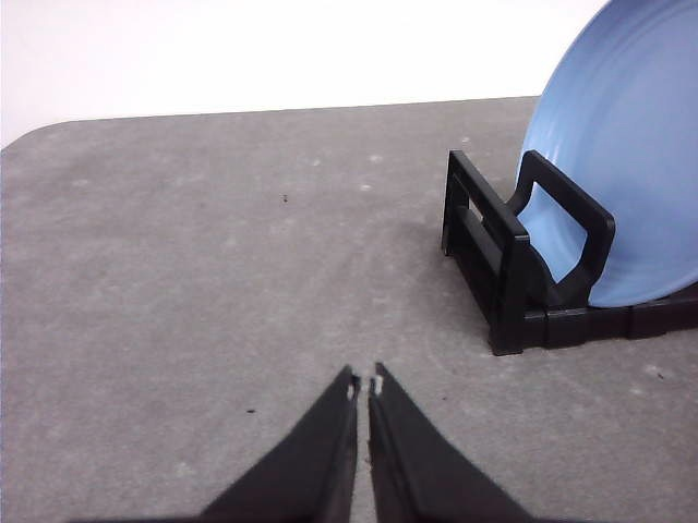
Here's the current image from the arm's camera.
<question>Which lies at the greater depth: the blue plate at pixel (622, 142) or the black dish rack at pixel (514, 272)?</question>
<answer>The blue plate</answer>
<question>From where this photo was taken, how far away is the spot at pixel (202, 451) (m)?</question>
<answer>Approx. 0.240 m</answer>
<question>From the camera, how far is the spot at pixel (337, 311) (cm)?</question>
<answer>Approx. 32.6 cm</answer>
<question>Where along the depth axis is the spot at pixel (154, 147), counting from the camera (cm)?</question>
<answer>Approx. 59.1 cm</answer>
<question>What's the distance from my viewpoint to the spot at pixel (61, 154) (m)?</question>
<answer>Approx. 0.582 m</answer>
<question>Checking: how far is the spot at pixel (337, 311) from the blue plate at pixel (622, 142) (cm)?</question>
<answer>Approx. 21.3 cm</answer>
